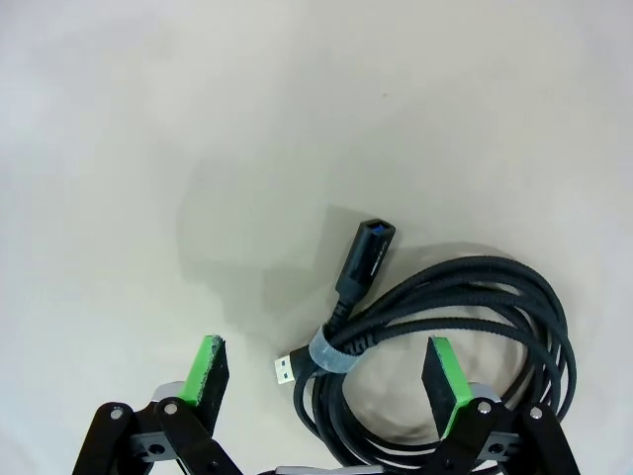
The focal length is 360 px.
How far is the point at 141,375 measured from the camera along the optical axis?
0.181 meters

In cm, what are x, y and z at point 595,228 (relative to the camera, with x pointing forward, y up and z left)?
(13.0, 0.8, -12.8)

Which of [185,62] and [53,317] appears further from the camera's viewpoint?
[53,317]

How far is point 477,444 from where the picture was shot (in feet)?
0.244

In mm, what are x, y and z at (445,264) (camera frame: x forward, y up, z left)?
(131, -7, -49)

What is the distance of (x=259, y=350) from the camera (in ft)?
0.543

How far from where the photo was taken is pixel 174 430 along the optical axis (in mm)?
80

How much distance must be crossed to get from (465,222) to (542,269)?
47 mm

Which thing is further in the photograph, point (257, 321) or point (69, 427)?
point (69, 427)

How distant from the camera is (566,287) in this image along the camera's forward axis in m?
0.142

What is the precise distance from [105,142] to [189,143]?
0.042 meters

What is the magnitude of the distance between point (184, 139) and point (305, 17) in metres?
0.066

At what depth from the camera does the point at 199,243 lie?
14.7 cm

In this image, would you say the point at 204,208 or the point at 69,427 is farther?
the point at 69,427

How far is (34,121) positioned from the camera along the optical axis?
12.9cm

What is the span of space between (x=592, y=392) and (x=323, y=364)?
0.182 meters

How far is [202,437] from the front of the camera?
3.10 inches

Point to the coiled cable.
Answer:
(475, 297)
